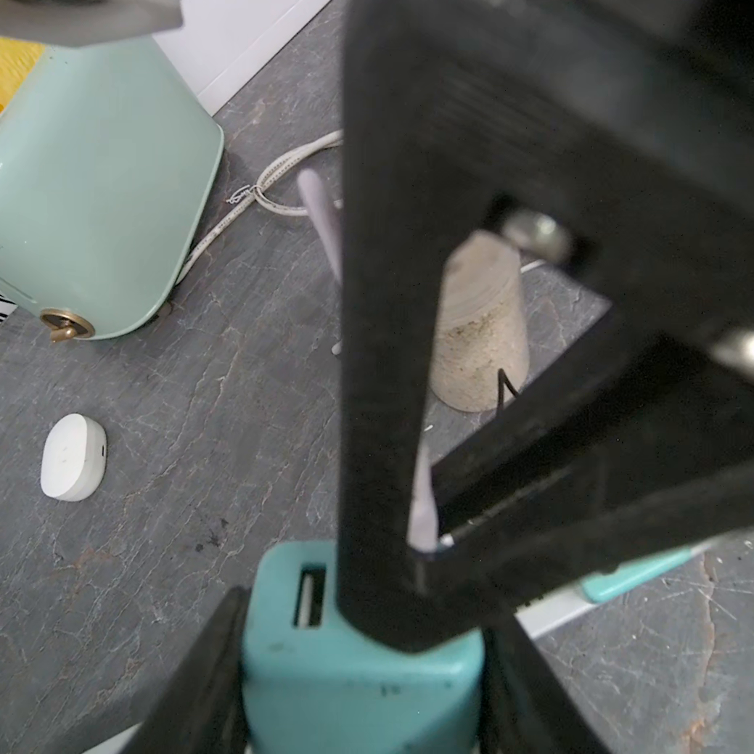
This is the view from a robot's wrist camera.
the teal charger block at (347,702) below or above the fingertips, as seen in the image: below
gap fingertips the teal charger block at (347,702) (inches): 1.0
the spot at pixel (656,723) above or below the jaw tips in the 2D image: below
